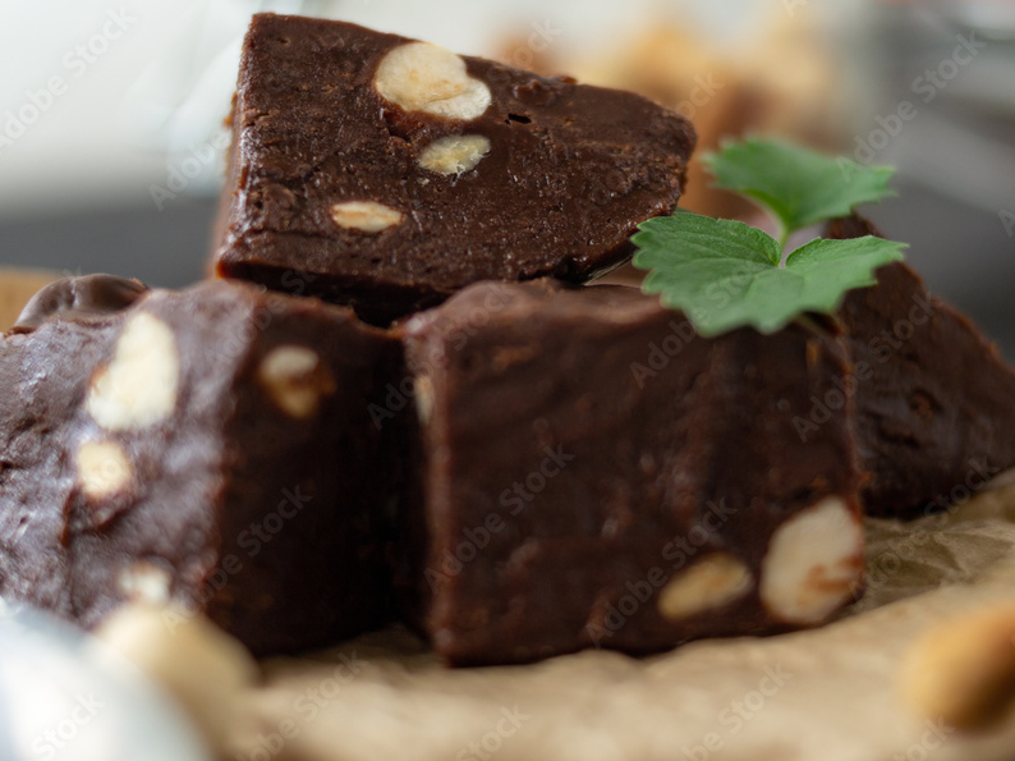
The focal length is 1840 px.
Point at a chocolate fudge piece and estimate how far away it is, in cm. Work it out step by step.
Pixel: (427, 168)
Edge pixels: (232, 160), (680, 179)
Size in pixels = sqrt((680 - 232)^2 + (179 - 160)^2) = 448 px
Actual size ≈ 3.6 cm
Distance = focal length * actual size / size in pixels = 1840 * 3.6 / 448 = 14.8 cm
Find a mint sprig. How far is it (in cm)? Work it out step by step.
Pixel: (752, 256)
Edge pixels: (644, 289), (890, 192)
Size in pixels = sqrt((890 - 644)^2 + (289 - 192)^2) = 264 px
Actual size ≈ 2.0 cm
Distance = focal length * actual size / size in pixels = 1840 * 2.0 / 264 = 13.9 cm
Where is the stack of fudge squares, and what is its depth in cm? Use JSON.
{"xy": [458, 390], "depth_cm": 12.8}
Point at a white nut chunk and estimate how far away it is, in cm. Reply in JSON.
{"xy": [812, 563], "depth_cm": 13.7}
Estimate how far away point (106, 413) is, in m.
0.134
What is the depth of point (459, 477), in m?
0.129
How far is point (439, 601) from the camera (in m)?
0.131
